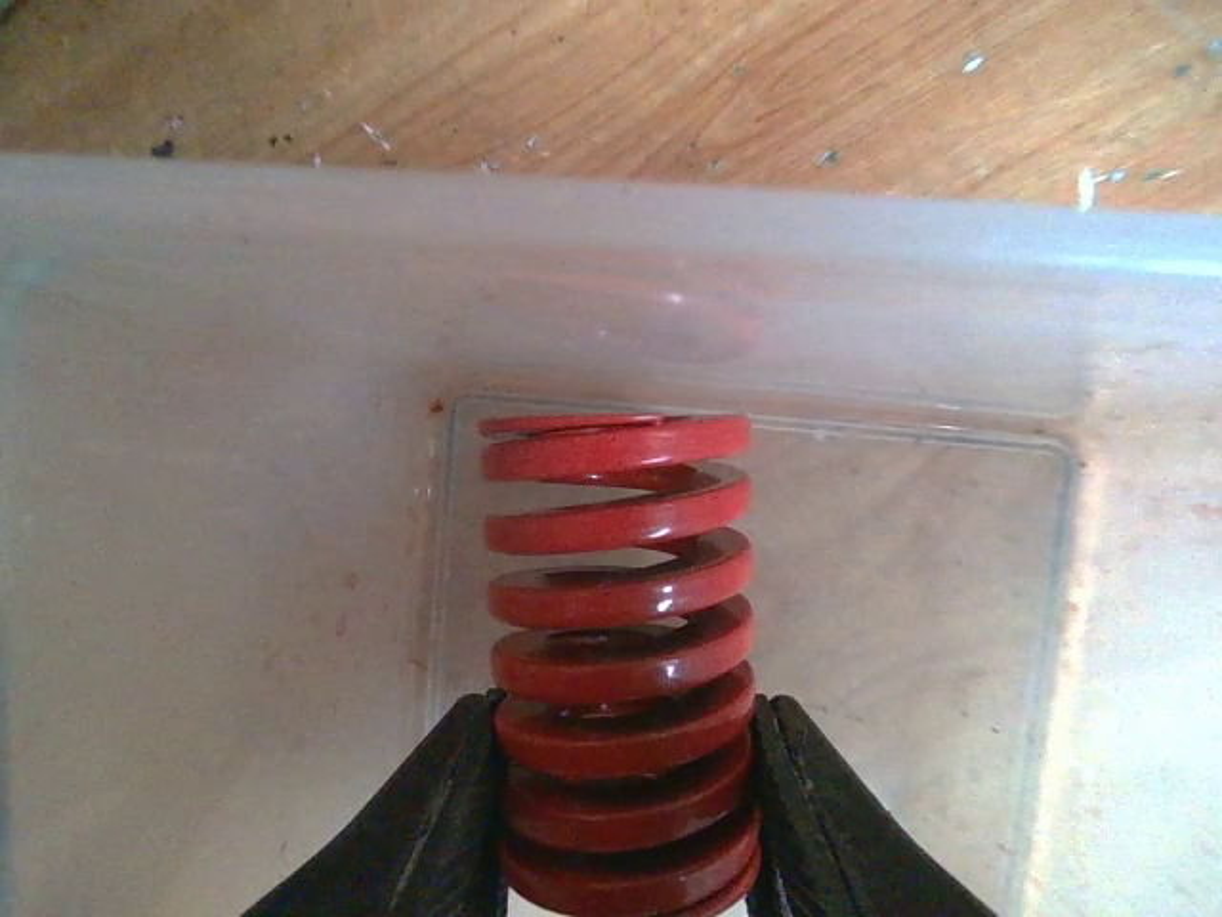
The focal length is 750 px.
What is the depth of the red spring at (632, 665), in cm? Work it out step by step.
Actual size ~ 2.7 cm
Endpoints: (494, 669), (746, 662)
Size in the image = sqrt((746 - 494)**2 + (669 - 662)**2) = 252 px
Depth = focal length * actual size / size in the image = 750 * 2.7 / 252 = 8.0 cm
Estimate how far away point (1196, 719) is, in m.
0.101
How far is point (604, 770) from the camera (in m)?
0.072
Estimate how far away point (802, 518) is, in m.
0.105
